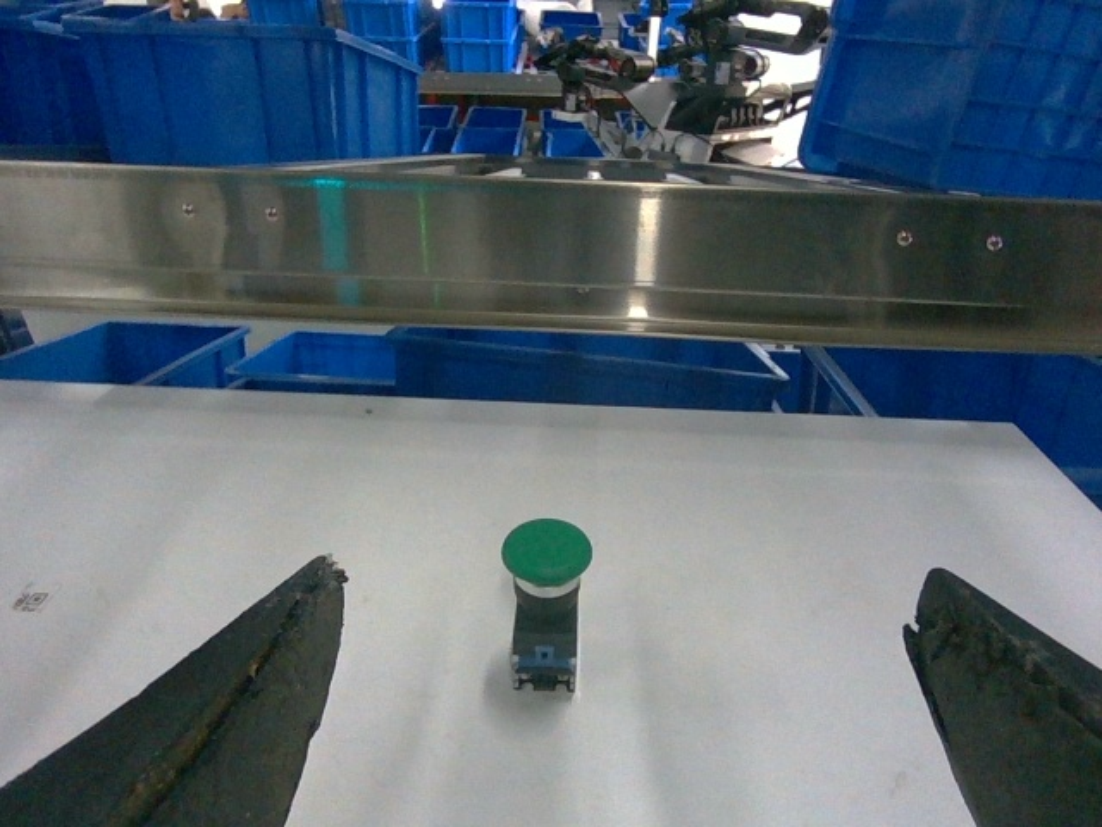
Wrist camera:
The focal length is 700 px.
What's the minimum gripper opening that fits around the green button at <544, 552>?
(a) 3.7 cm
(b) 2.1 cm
(a) 3.7 cm
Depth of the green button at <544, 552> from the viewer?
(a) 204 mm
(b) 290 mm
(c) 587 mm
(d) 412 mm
(b) 290 mm
